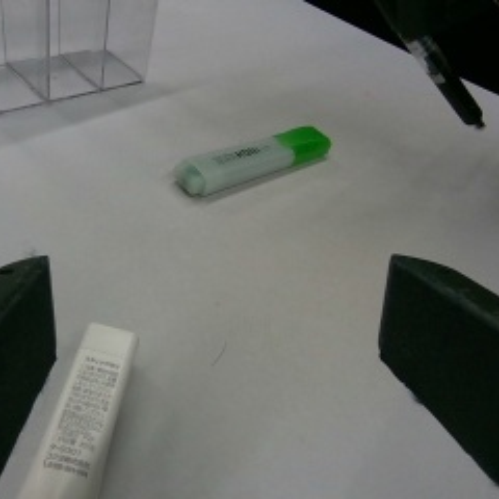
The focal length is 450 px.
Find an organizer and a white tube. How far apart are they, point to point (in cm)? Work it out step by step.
Organizer: at (38, 53), depth ≈ 26.5 cm
White tube: at (65, 477), depth ≈ 12.6 cm
Difference in the image plane ≈ 18.7 cm
Depth difference = 26.5 - 12.6 = 13.9 cm
Total distance = √(difference in the image plane² + depth difference²) = √(18.7² + 13.9²) = 23.3 cm
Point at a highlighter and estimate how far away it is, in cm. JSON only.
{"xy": [215, 171], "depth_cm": 25.4}
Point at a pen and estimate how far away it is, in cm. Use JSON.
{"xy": [423, 46], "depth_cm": 24.0}
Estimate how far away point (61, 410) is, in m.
0.140
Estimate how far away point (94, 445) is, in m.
0.134
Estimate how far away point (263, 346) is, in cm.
19.7
